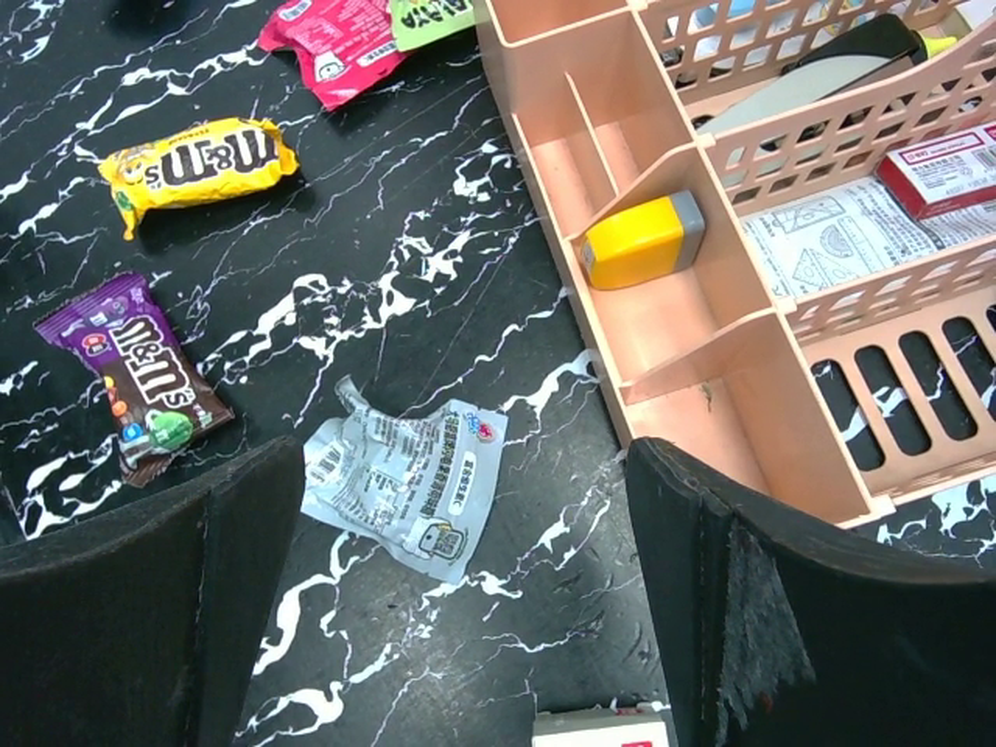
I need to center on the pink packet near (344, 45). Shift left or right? left
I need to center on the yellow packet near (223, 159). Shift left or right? left
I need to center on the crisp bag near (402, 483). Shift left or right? left
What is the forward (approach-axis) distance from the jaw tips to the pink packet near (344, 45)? 0.335 metres
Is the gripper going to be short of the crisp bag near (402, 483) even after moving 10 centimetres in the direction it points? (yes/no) no
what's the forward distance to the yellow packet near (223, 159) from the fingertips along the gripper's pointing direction 0.253 metres
